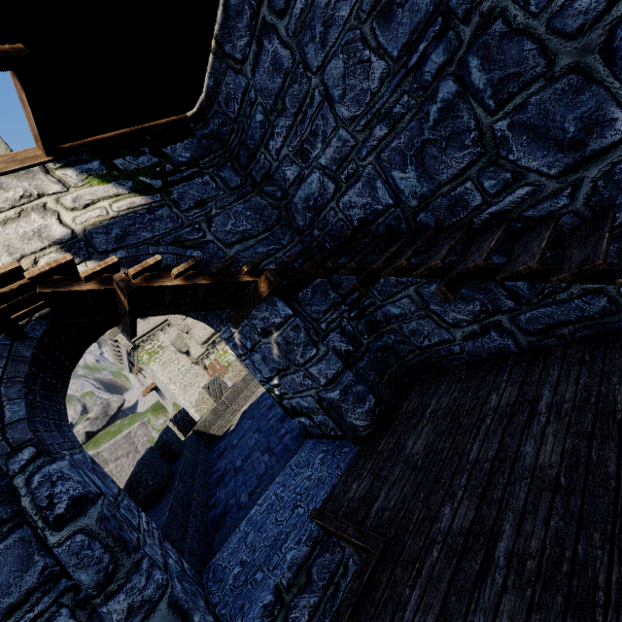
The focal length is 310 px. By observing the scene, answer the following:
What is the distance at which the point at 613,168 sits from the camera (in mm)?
2615

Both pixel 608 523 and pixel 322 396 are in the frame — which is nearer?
pixel 608 523

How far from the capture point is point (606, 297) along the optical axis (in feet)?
10.4

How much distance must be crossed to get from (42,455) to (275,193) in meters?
4.53

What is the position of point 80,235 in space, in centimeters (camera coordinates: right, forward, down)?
(-291, 392, -95)

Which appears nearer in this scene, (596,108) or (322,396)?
(596,108)

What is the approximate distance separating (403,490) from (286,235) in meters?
4.07

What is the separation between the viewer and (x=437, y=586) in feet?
7.99

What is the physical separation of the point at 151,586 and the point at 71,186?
470cm

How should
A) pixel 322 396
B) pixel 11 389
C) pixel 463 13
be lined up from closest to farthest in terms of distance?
pixel 463 13 < pixel 11 389 < pixel 322 396

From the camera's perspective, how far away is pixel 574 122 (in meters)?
2.61

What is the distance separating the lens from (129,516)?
3.94m

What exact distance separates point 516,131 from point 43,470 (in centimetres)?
548

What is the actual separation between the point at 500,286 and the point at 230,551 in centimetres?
560

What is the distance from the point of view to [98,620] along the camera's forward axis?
9.70ft

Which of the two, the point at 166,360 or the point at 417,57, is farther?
the point at 166,360

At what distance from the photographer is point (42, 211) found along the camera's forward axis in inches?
150

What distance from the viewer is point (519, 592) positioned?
206 cm

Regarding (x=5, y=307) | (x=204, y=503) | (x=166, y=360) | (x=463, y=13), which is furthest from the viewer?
(x=166, y=360)

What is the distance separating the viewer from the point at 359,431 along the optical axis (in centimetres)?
484

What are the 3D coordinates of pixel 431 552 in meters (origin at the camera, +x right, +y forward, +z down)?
(1.04, 2.70, 2.09)

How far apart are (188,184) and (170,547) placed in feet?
18.0

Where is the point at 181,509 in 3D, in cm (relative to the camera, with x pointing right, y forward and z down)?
(-251, 603, 385)
